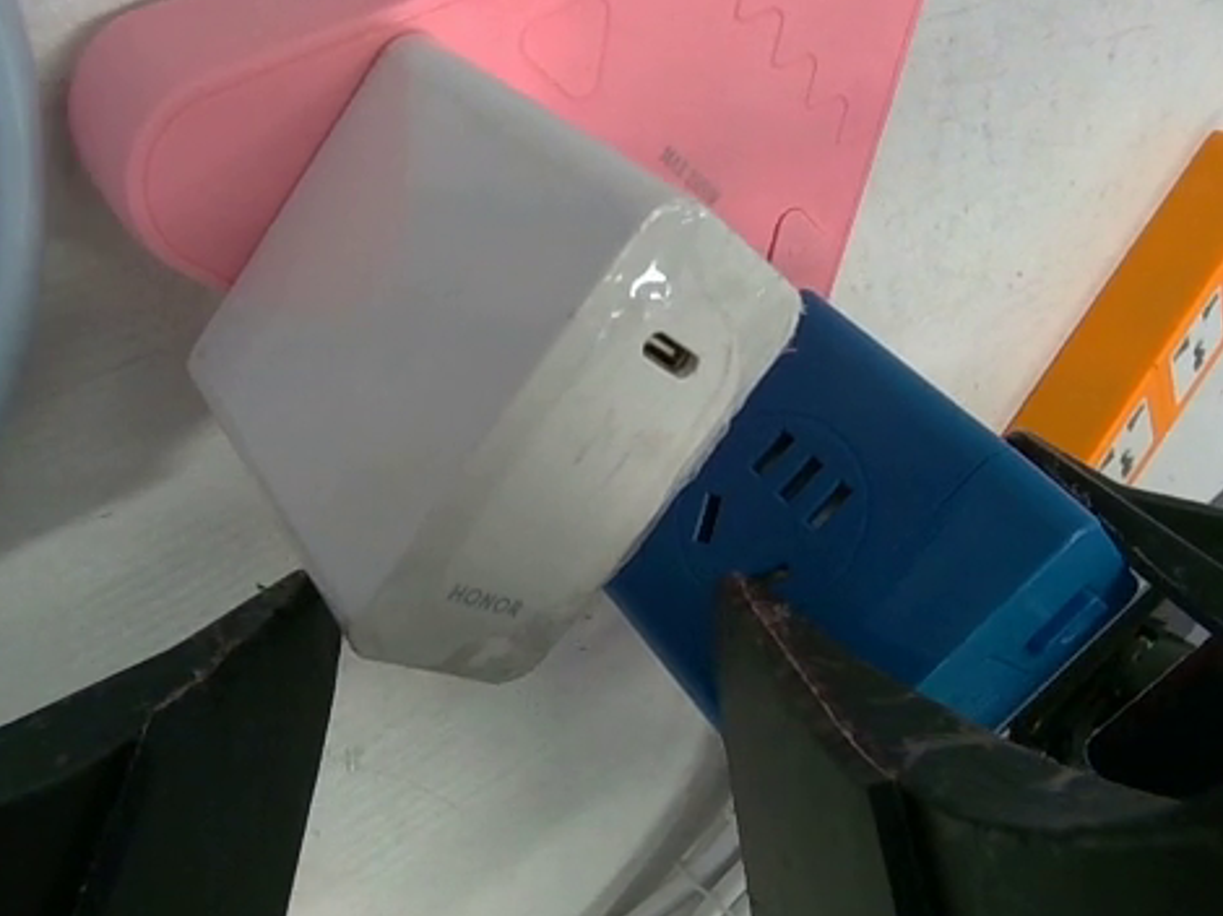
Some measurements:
Suppose a robot labels objects in order along a horizontal pass, and the white charger located at (490, 342) gets an earlier label than the blue plug adapter located at (896, 524). Did it start at the left or right?
Left
If the blue plug adapter located at (896, 524) rolls and bumps the pink power strip located at (711, 6), does the pink power strip located at (711, 6) get pushed right or left as the camera sees it?
Left
Reading the image line by line, starting at the top like a page of text, which of the pink power strip located at (711, 6) or the blue plug adapter located at (896, 524) comes later?
The blue plug adapter
